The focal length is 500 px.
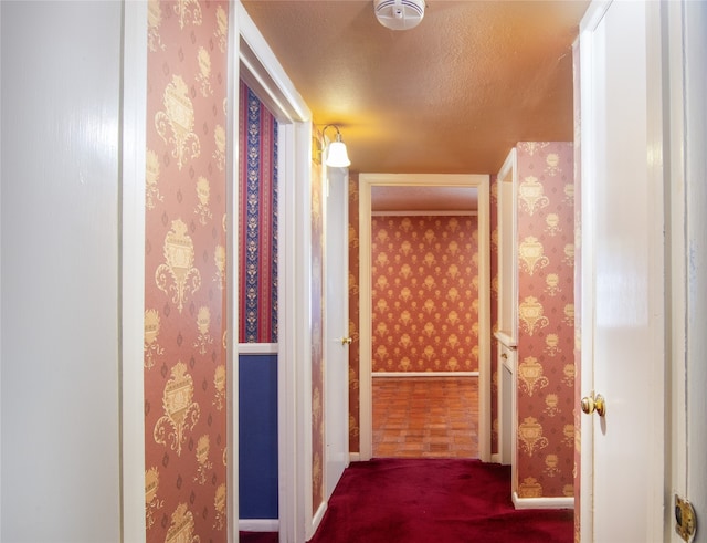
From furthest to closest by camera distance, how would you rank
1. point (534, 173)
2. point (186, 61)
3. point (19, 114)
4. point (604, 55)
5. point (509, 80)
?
1. point (534, 173)
2. point (509, 80)
3. point (604, 55)
4. point (186, 61)
5. point (19, 114)

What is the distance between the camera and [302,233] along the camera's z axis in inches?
94.0

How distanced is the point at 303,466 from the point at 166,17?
2.00 m

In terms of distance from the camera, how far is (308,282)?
8.04ft

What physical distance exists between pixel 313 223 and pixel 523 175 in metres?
1.31

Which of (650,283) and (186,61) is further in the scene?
(186,61)

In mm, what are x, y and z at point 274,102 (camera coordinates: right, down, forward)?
(-325, -696, 2053)

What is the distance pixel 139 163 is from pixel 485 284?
3218 mm

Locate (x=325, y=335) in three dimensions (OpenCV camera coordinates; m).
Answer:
(-0.17, 0.38, 2.93)

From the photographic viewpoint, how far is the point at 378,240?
674 centimetres

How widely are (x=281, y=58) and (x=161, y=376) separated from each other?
4.31 ft

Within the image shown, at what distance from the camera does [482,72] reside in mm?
1945

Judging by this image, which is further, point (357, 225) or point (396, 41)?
point (357, 225)

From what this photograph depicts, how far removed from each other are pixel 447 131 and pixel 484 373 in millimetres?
1894

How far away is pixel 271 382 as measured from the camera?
8.34 feet

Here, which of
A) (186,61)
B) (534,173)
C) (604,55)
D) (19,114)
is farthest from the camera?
(534,173)

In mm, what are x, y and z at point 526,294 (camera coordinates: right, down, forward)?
(1024, 137, 2951)

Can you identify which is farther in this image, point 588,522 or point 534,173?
point 534,173

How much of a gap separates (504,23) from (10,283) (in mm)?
1535

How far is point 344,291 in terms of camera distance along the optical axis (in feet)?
11.4

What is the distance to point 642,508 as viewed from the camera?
1136 mm

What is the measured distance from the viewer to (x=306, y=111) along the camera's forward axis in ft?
7.77

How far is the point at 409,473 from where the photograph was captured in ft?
11.2
